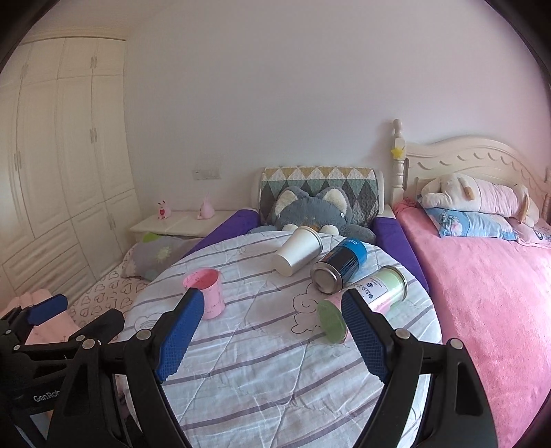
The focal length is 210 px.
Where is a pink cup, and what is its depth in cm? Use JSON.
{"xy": [205, 280], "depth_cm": 33.3}
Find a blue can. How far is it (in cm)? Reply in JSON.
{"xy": [330, 274], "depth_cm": 32.7}
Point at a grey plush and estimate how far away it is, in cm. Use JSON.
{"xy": [316, 212], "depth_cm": 100.0}
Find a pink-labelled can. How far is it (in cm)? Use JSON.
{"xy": [383, 288], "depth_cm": 25.7}
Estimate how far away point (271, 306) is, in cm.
33.8
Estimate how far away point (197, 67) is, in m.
1.139
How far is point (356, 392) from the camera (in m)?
0.178
